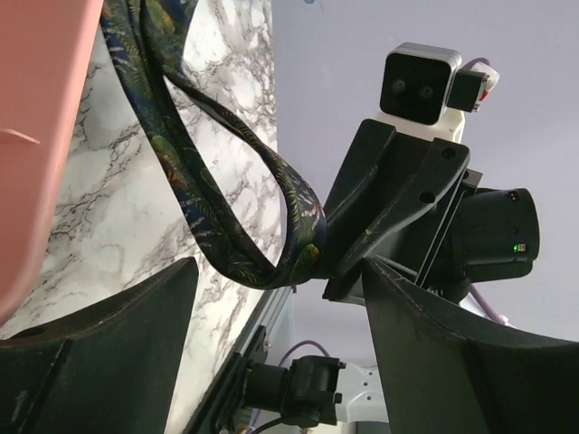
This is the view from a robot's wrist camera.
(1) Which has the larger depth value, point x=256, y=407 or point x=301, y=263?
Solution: point x=256, y=407
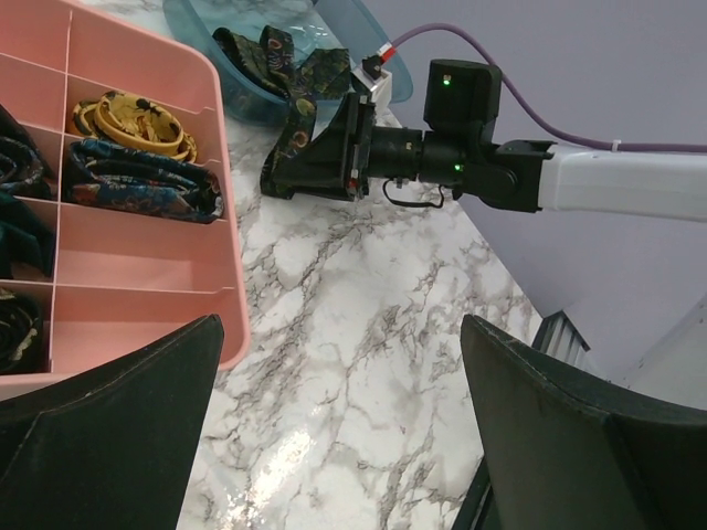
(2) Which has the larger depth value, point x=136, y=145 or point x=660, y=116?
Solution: point x=660, y=116
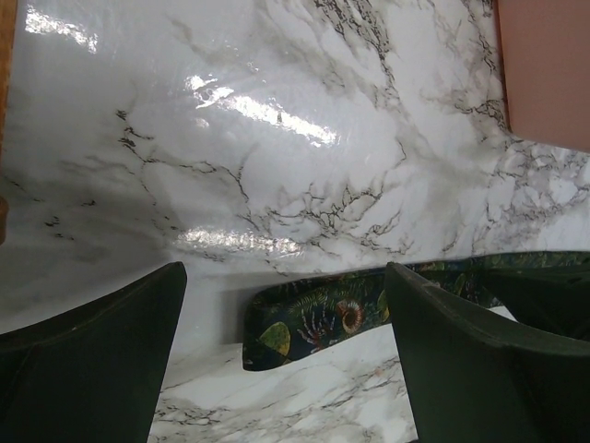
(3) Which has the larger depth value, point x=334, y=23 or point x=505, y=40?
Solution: point x=505, y=40
